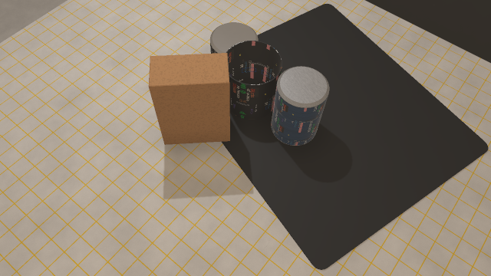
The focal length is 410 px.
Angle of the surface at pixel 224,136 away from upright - 0°
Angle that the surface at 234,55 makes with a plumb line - 0°
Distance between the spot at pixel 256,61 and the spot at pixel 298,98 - 15 cm
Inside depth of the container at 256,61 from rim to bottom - 9 cm
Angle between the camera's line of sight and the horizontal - 58°
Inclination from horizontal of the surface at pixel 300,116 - 90°
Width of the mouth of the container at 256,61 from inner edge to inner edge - 9 cm
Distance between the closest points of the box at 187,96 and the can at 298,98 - 7 cm
